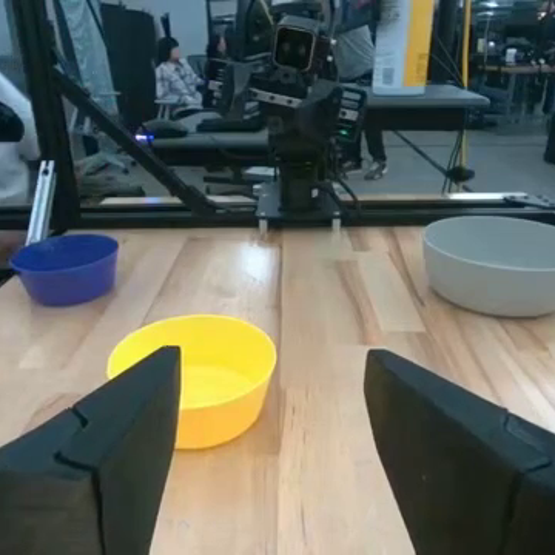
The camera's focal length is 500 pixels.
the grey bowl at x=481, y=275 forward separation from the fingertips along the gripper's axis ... 34 cm.
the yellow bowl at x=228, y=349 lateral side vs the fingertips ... Left.
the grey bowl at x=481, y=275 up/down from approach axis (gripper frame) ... 10 cm down.
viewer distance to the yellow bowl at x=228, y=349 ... 40 cm.
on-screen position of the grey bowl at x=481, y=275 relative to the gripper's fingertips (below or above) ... Above.
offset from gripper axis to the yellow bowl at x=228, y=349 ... 2 cm to the left, then 14 cm down.
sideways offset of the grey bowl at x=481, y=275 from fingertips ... 21 cm to the right.
